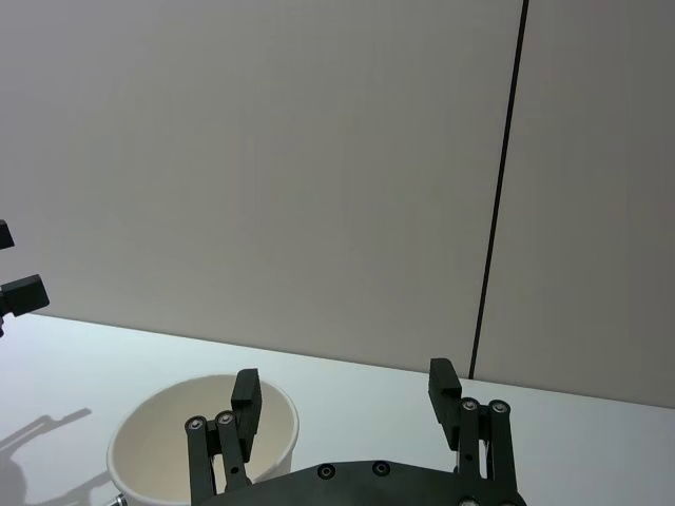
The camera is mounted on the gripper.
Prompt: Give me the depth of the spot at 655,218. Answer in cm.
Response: 32.8 centimetres

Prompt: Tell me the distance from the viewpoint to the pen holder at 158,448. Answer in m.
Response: 0.222 metres

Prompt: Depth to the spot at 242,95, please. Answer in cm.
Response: 37.7 centimetres

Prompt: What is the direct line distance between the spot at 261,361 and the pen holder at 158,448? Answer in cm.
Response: 22.1 centimetres

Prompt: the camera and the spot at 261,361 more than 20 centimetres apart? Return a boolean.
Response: true

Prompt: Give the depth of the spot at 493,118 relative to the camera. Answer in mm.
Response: 332 millimetres

